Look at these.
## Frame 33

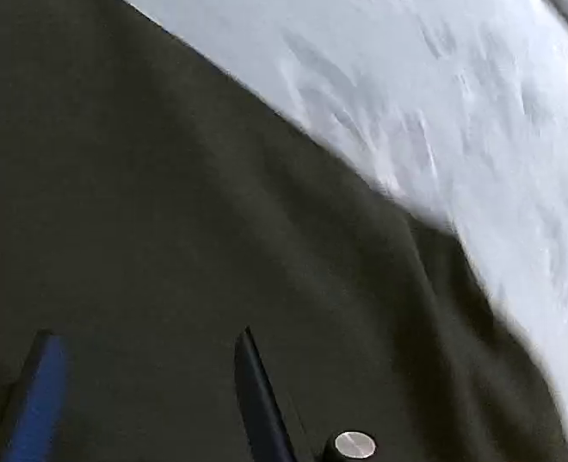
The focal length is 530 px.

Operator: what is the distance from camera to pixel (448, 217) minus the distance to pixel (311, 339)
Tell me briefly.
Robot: Around 4.4 inches, I think.
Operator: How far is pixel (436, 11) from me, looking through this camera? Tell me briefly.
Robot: Somewhere near 16.8 inches.
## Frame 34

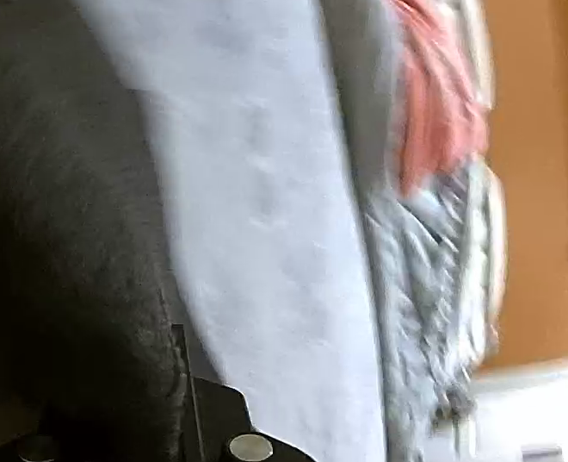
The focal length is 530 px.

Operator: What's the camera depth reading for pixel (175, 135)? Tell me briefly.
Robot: About 12.3 inches.
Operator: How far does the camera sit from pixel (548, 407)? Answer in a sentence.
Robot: That's 93.2 inches.
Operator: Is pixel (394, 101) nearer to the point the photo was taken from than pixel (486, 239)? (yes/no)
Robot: Yes
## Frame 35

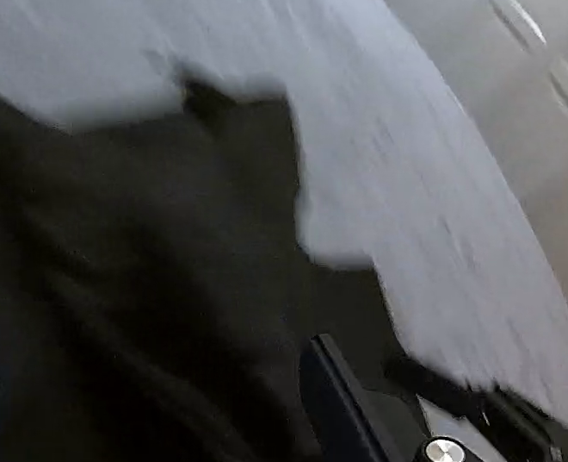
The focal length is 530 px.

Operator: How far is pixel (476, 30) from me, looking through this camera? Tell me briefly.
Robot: About 73.0 inches from the camera.
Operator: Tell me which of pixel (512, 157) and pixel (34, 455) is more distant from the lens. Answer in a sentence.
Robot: Pixel (512, 157) is the more distant one.
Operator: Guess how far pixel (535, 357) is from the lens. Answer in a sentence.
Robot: Pixel (535, 357) sits about 25.7 inches away.
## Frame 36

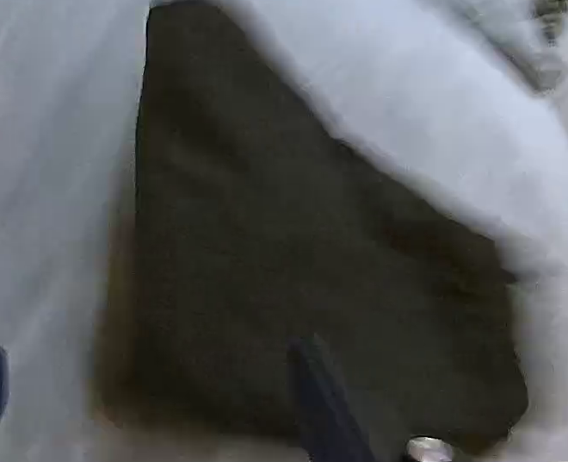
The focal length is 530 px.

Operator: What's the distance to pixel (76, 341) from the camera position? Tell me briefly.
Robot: Roughly 8.6 inches from the viewpoint.
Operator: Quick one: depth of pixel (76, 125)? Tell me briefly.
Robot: Close to 11.6 inches.
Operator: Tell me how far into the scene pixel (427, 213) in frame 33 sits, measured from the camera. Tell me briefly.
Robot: Close to 11.4 inches.
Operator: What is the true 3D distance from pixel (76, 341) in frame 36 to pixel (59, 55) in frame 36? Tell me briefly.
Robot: About 8.2 inches.
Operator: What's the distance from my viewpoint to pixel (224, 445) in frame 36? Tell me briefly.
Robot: Close to 9.4 inches.
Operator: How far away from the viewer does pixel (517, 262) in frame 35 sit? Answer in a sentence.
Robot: I'd estimate 32.4 inches.
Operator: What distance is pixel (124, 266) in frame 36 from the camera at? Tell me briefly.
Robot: 10.2 inches.
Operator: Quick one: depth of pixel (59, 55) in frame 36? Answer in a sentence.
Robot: The depth is 12.8 inches.
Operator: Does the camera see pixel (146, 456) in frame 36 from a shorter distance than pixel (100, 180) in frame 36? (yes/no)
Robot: Yes
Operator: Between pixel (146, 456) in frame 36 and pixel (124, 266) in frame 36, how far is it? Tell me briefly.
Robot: 3.8 inches or so.
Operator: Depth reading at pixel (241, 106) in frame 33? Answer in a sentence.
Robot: I'd say 8.3 inches.
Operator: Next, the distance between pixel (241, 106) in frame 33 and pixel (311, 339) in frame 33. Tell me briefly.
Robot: roughly 3.7 inches
